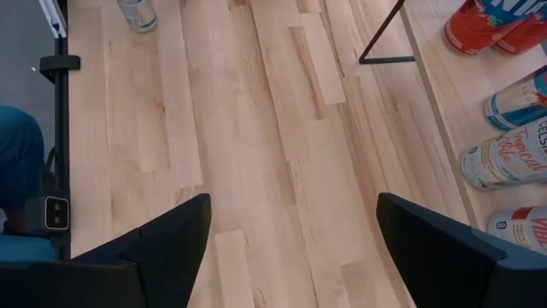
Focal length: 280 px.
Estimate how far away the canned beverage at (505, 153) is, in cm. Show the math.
Physical span ~ 5.3 cm
Endpoints: (502, 134), (511, 185)
Span in pixels = sqrt((511 - 502)**2 + (185 - 134)**2) = 52 px
Depth = focal length * physical span / span in pixels = 280 * 5.3 / 52 = 28.5 cm
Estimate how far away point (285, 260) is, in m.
0.416
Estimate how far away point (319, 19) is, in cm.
55.3
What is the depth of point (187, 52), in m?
0.498
